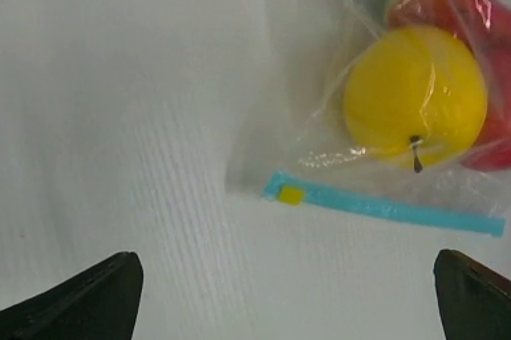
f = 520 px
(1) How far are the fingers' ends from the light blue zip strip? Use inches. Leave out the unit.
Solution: 6.0
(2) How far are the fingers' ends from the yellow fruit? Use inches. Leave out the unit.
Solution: 5.9
